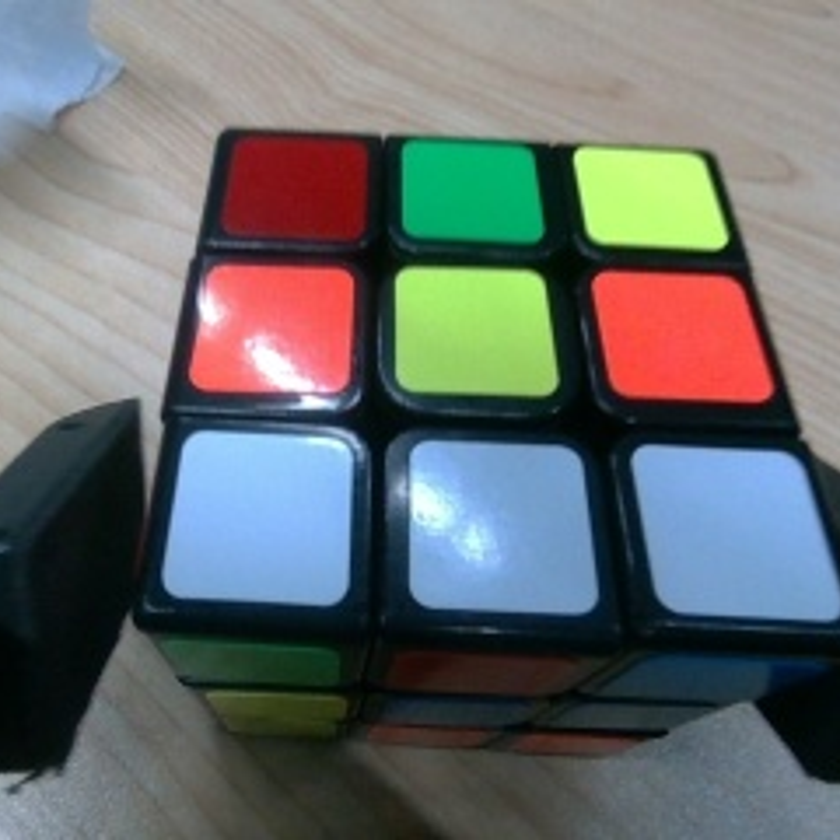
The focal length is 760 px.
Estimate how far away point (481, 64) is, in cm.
18.2
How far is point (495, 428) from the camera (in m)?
0.061
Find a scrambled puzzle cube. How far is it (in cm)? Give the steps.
Location: (477, 330)
Edges: (171, 430), (811, 460)
Size in pixels = √((811 − 171)² + (460 − 430)²) = 641 px
True size ≈ 5.1 cm
Distance = focal length × true size ÷ size in pixels = 760 × 5.1 ÷ 641 = 6.0 cm
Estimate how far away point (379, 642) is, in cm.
5.4
